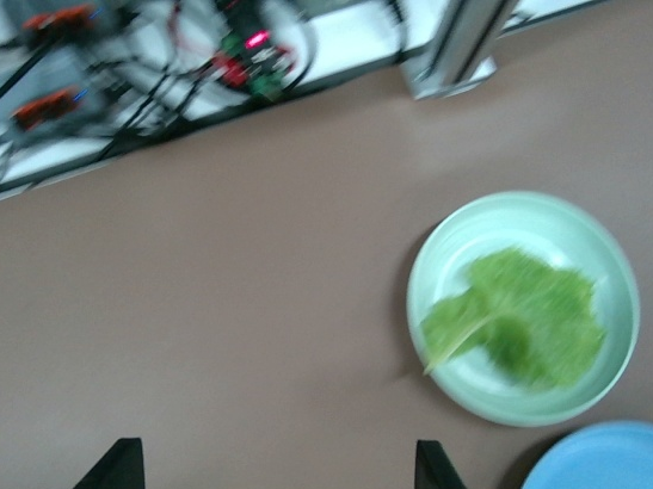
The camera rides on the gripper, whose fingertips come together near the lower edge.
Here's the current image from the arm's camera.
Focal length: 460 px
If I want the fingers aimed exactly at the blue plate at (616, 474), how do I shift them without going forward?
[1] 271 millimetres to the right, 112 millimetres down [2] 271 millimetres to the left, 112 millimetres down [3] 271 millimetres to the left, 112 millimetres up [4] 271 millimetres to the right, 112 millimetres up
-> [1] 271 millimetres to the right, 112 millimetres down
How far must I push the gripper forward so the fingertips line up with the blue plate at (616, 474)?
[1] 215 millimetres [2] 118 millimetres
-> [1] 215 millimetres
